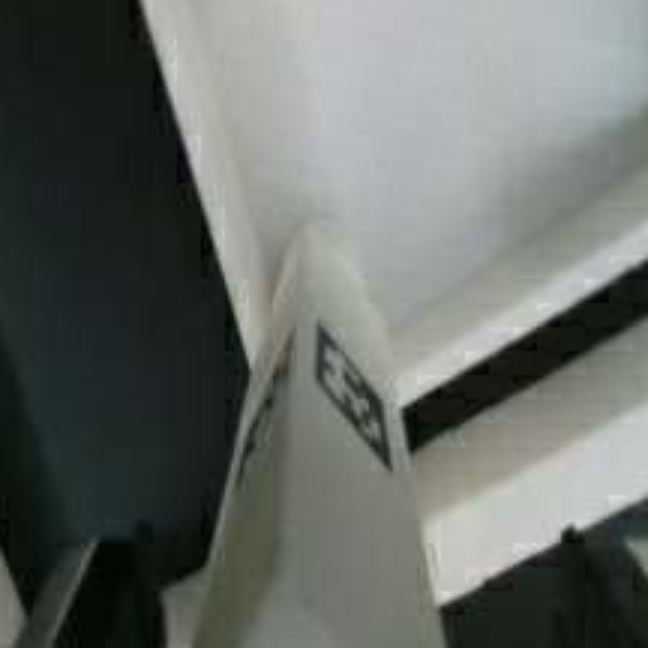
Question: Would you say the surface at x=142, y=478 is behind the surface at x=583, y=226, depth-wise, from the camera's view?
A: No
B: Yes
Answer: B

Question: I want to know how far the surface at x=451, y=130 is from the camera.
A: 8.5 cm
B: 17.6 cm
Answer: B

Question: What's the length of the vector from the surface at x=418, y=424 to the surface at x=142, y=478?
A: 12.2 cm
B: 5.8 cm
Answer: A

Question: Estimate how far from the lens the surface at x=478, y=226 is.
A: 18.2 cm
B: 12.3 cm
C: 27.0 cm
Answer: A

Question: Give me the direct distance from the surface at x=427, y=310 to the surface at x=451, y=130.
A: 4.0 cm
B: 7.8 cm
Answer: A

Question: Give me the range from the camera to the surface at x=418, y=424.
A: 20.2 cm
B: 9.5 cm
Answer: A

